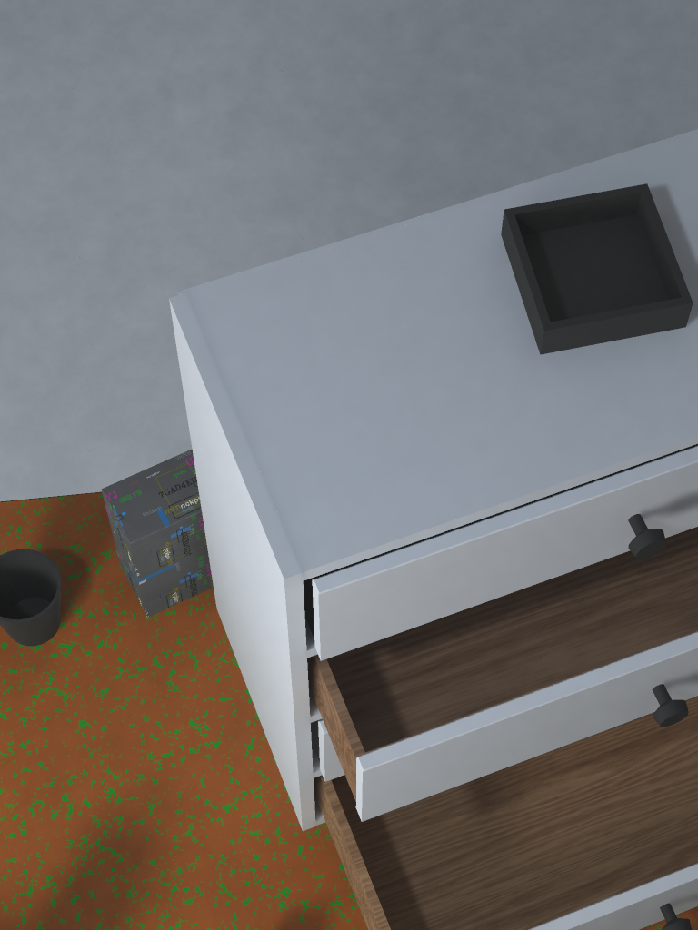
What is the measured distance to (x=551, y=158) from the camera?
308.7cm

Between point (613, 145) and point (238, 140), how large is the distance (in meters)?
0.653

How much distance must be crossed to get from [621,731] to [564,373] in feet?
1.755

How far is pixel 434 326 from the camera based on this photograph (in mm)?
1287

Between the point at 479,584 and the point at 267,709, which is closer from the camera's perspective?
the point at 479,584

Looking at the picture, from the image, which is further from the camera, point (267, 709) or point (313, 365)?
point (267, 709)

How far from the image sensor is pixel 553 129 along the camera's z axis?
10.232ft

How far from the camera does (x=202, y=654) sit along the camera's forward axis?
1742mm

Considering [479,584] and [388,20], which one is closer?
[479,584]

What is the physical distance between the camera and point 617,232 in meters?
1.325

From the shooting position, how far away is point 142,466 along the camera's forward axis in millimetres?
2786

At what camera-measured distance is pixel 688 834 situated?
1637 millimetres

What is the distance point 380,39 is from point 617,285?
2.028 metres

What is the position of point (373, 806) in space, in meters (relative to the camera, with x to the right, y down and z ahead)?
(0.019, 0.258, 1.351)

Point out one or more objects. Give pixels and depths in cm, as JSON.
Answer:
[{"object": "box", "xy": [161, 533], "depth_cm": 163.3}, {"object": "tray", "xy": [595, 269], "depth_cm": 130.8}]

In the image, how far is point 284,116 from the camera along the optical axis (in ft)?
10.279

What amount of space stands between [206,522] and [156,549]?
3.85 inches

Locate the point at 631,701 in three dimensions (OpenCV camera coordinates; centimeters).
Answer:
(21.7, 18.2, 137.2)
